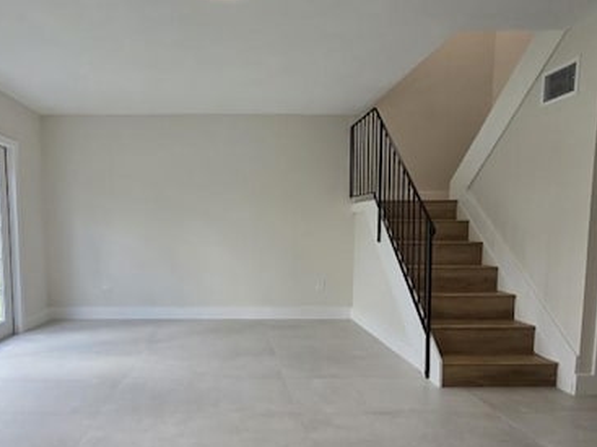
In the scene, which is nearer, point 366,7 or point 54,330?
point 366,7

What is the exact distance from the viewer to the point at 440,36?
3759 mm

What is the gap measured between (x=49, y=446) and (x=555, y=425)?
2.97 meters

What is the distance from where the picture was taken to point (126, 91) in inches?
186

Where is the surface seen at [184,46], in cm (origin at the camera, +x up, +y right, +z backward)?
(136, -91, -362)

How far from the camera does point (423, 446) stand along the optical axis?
8.36 ft

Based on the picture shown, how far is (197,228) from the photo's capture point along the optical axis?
5.83 meters

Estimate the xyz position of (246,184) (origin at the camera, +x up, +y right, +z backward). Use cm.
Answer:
(48, -71, -594)

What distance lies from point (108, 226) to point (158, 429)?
12.3 ft

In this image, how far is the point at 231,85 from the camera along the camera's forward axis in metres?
4.70

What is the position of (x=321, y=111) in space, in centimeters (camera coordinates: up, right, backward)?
(135, 22, -595)

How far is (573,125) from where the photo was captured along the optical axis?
147 inches

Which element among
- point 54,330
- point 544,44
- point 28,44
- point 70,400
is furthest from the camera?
point 54,330

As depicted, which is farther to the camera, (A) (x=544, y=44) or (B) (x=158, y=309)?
(B) (x=158, y=309)

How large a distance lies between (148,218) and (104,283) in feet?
3.40

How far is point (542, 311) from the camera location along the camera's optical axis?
3901 mm

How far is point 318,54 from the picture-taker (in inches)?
157

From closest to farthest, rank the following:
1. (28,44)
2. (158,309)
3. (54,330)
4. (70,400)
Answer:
(70,400), (28,44), (54,330), (158,309)

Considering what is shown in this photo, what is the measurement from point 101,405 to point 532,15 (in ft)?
12.7

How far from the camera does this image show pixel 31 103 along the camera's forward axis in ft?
16.4

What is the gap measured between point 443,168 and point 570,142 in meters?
2.57

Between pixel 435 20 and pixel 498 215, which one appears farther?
pixel 498 215

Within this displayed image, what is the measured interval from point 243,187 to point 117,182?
161 centimetres
